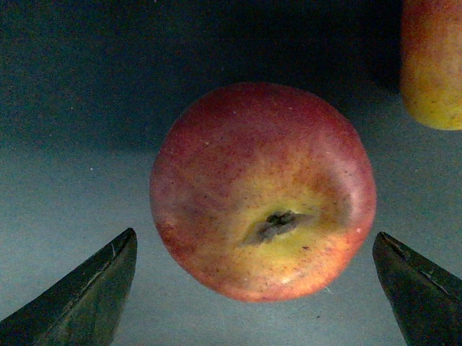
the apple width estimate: 67 mm
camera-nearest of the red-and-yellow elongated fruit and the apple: the apple
